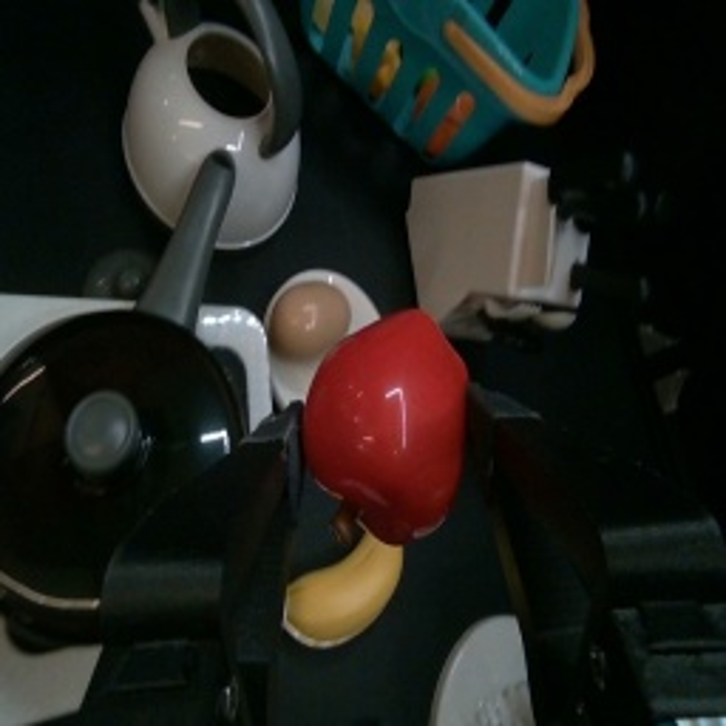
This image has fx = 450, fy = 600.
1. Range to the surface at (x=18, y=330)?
About 24.6cm.
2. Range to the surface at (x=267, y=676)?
About 10.2cm.
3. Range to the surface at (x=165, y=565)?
About 7.4cm.
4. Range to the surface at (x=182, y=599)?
About 7.1cm.
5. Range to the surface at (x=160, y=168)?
About 30.1cm.
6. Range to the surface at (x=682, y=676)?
About 6.4cm.
